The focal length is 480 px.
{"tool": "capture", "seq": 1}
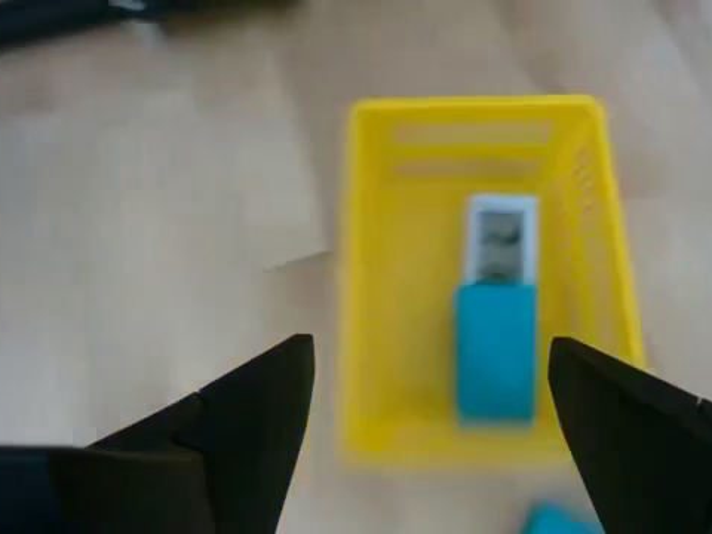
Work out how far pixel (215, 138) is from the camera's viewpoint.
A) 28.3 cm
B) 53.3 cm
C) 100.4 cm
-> A) 28.3 cm
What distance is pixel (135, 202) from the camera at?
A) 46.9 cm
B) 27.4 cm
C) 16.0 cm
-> B) 27.4 cm
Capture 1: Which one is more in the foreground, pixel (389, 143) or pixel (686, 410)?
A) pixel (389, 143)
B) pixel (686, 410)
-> B) pixel (686, 410)
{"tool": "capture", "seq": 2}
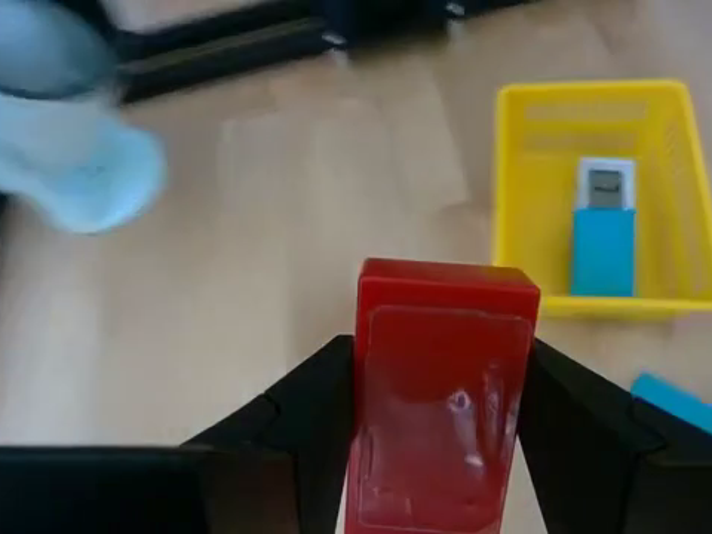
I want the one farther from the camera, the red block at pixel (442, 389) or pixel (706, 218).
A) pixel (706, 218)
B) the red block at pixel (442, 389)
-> A) pixel (706, 218)
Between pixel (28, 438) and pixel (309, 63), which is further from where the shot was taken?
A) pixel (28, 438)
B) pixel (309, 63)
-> B) pixel (309, 63)
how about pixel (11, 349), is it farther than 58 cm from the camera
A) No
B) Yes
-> A) No
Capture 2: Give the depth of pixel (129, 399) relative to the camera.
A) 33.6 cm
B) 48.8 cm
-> A) 33.6 cm
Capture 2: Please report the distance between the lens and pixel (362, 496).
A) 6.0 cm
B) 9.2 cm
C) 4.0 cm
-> B) 9.2 cm
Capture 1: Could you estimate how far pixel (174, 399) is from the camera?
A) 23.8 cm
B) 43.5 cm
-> A) 23.8 cm
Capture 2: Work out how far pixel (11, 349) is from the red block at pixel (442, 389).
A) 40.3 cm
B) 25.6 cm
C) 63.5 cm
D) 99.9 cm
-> A) 40.3 cm
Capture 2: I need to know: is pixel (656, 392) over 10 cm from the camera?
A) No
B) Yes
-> B) Yes
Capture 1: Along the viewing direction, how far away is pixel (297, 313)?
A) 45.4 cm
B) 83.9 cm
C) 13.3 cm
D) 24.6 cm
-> D) 24.6 cm
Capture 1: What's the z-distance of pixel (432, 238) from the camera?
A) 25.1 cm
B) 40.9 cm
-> A) 25.1 cm
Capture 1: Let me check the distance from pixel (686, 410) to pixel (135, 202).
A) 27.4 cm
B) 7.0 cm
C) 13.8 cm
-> A) 27.4 cm
